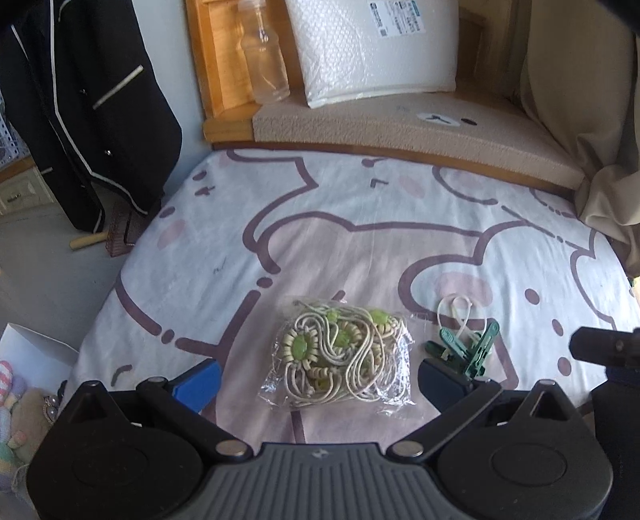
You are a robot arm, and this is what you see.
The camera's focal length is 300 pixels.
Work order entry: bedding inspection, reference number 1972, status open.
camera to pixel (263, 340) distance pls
Estimated at 23.0cm.
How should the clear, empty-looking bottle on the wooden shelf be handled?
Grip it gently to avoid crushing it.
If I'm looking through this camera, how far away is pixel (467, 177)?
I'd say 35.2cm.
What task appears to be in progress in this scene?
A gripper appears to be positioned to pick up small items lying on a bed.
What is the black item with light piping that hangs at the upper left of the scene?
It appears to be a black garment, such as a jacket, with light-coloured trim.
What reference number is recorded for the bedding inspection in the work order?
Reference number 1972.
